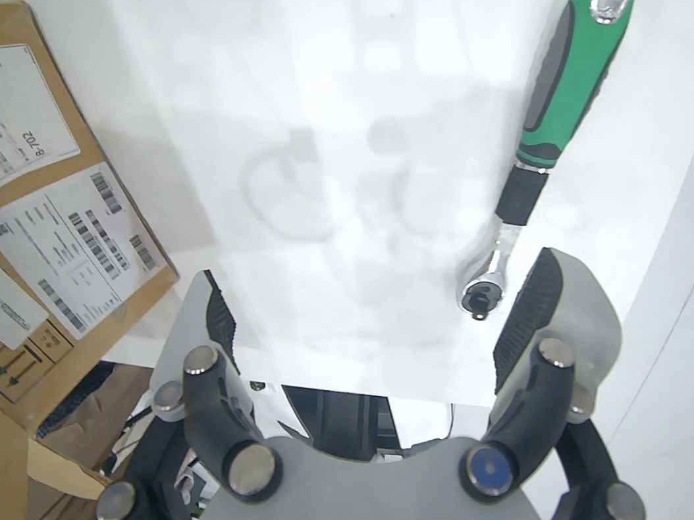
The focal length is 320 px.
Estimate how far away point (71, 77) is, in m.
0.203
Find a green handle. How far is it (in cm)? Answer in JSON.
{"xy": [583, 44], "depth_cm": 12.7}
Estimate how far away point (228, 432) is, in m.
0.065
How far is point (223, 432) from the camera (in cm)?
6.6
